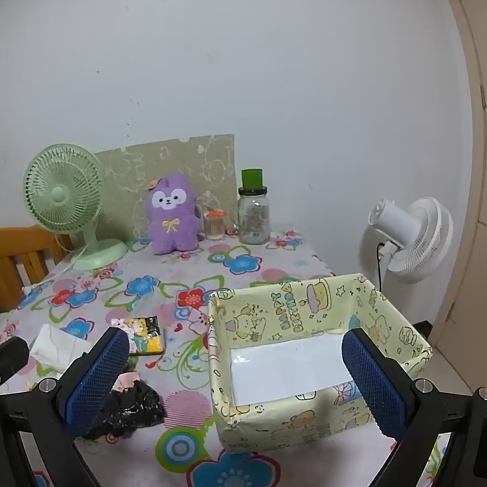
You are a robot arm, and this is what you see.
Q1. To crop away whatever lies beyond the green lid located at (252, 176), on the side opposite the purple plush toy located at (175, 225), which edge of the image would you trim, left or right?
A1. Right

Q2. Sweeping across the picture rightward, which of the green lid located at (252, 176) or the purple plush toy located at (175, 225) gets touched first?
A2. The purple plush toy

